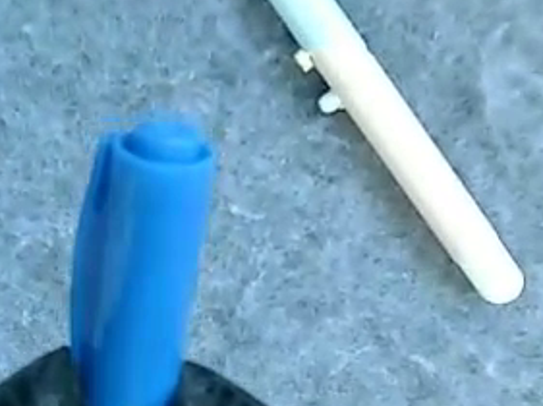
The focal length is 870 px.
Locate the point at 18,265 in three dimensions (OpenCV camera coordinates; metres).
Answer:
(-0.065, 0.016, 0.218)

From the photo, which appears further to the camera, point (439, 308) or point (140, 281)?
point (439, 308)

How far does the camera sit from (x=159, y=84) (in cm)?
21.1

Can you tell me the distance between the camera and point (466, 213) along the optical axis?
0.709 ft

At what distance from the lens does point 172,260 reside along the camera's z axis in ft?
0.339

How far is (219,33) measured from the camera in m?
0.210

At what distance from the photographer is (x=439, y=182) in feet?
0.701

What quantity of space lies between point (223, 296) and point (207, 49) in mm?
63

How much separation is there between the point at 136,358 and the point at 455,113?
134 mm

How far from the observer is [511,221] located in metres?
0.228

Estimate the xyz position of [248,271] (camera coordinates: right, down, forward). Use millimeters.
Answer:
(-6, 18, 224)

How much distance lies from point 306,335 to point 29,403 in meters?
0.127

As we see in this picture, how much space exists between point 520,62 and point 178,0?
0.274 feet

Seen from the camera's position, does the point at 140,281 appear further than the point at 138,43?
No

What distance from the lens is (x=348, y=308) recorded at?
22.9 centimetres

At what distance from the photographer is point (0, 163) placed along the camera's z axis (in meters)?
0.212

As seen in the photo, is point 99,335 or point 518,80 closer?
point 99,335
